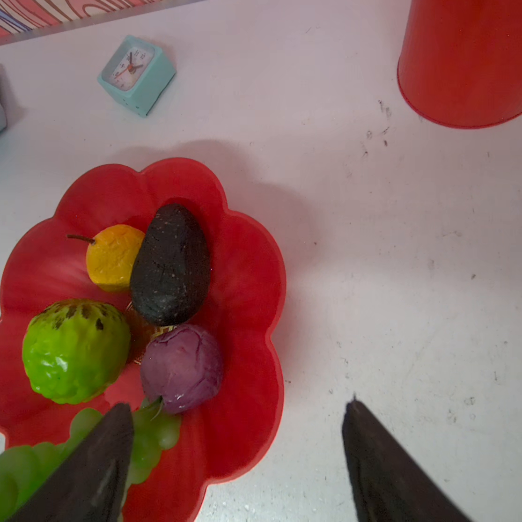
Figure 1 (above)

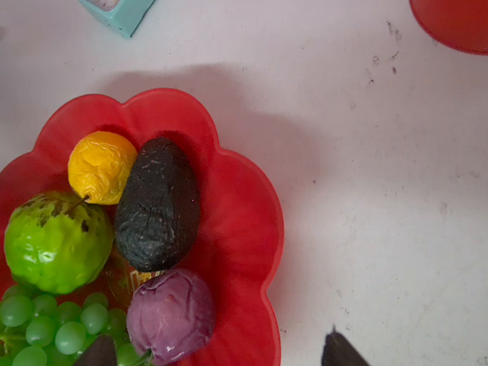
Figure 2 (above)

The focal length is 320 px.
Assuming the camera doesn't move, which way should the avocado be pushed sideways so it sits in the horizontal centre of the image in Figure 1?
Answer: Right
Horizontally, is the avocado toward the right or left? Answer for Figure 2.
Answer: Left
